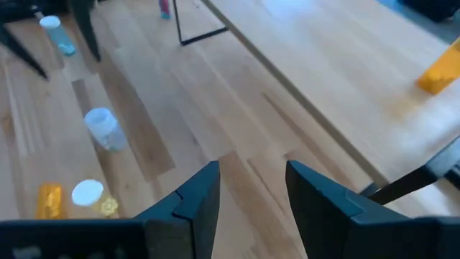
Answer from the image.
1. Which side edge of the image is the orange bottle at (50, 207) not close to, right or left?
right
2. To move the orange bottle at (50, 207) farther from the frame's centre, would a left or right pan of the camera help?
right
